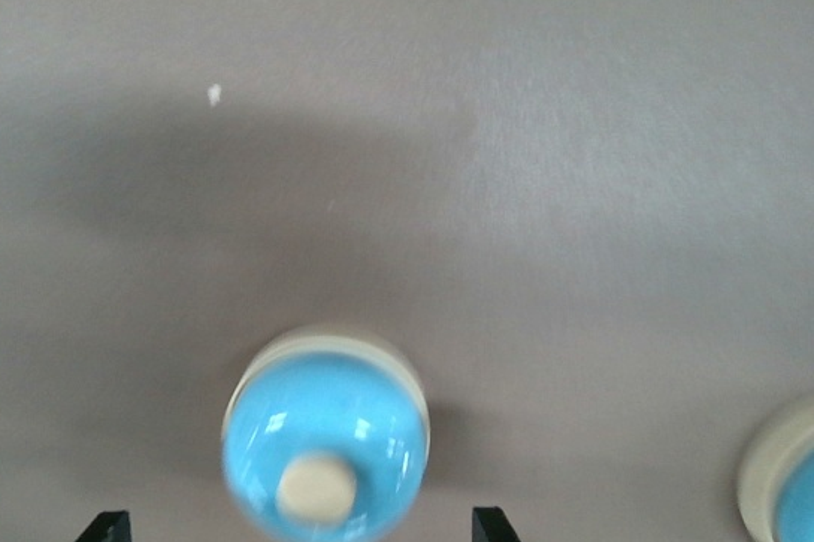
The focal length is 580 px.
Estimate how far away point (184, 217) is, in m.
0.17
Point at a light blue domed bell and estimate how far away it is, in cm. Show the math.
Pixel: (327, 417)
Edges: (224, 441), (427, 441)
Apparent size = 427 − 224 = 203 px
Actual size ≈ 5.5 cm
Depth = focal length × actual size / apparent size = 580 × 5.5 / 203 = 15.7 cm
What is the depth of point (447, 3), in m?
0.15
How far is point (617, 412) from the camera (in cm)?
18.0
